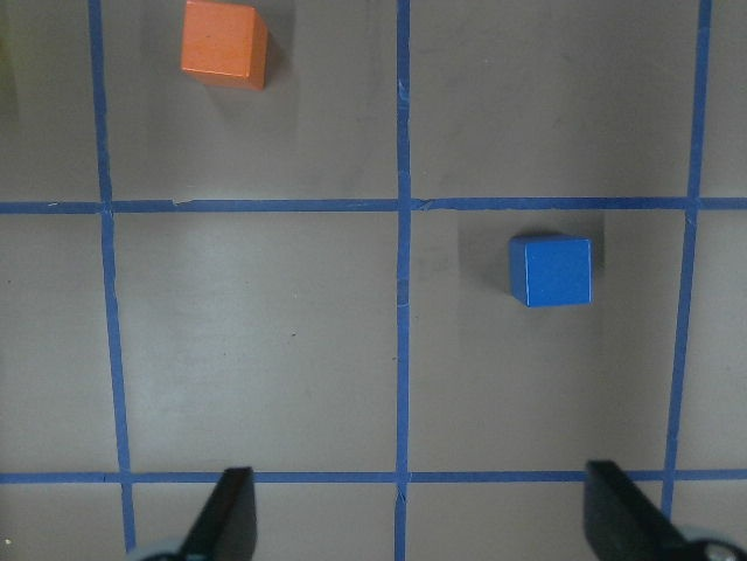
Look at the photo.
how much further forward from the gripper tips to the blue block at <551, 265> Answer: Roughly 24.9 cm.
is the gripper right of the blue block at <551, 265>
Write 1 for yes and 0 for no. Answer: 0
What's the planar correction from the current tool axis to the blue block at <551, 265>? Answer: 11.8 cm to the right, then 4.6 cm up.
